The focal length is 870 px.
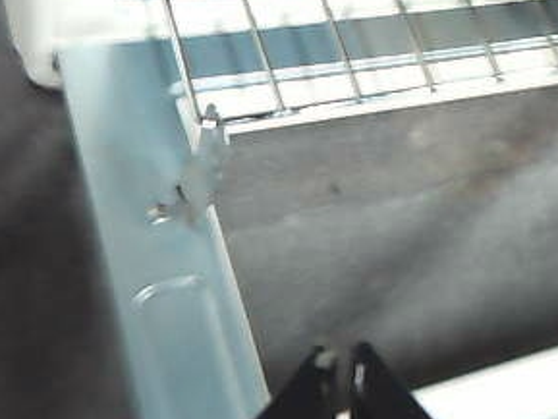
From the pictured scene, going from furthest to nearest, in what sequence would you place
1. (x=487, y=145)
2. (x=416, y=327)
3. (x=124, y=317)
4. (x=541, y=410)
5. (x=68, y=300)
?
(x=487, y=145) → (x=416, y=327) → (x=68, y=300) → (x=541, y=410) → (x=124, y=317)

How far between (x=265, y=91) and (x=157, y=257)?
6.6cm

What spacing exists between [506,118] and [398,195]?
0.208 ft

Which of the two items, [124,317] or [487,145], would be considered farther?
[487,145]

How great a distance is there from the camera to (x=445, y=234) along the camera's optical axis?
1.030ft

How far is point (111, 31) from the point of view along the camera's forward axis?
0.259 m

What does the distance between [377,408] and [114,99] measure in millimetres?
178

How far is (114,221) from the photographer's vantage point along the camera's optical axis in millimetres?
241

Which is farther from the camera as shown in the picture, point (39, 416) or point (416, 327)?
point (416, 327)

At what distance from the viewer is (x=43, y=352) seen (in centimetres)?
26.4

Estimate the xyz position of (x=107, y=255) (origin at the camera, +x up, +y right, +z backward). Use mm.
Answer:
(-12, -45, -236)

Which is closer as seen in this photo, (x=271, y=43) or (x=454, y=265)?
(x=271, y=43)

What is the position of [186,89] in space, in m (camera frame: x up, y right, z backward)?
(0.036, -0.027, -0.261)

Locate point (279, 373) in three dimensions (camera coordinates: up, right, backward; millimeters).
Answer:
(-51, 0, -278)

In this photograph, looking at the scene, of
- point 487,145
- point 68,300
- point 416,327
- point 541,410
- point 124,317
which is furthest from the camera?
point 487,145

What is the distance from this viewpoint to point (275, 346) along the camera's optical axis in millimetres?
282

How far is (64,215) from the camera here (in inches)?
11.15

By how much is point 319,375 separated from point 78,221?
0.626 ft

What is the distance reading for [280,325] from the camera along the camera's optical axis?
0.285 meters

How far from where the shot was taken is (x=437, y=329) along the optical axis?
0.297 metres

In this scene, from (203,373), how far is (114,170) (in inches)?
2.43

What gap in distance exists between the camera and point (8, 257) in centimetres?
27.3

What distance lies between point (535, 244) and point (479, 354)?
0.052m
